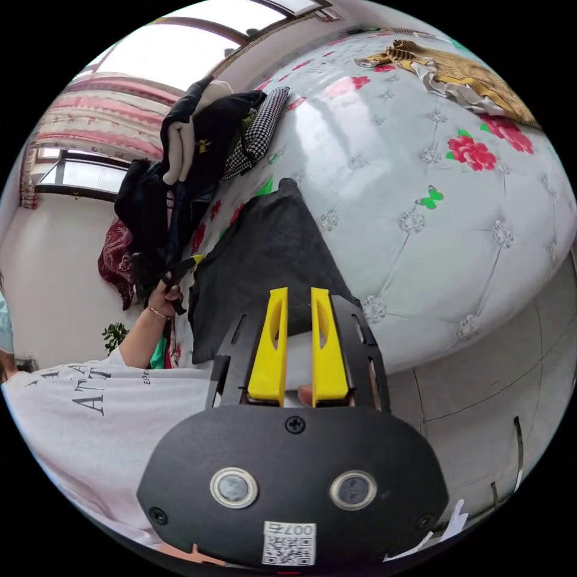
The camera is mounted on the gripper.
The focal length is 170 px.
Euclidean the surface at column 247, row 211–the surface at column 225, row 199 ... 0.22 metres.
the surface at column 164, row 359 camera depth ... 0.62 metres.
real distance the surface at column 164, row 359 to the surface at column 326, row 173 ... 0.90 metres.
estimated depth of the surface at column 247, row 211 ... 0.34 metres.
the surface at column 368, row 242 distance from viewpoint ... 0.18 metres.
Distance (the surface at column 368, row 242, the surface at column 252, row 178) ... 0.37 metres.
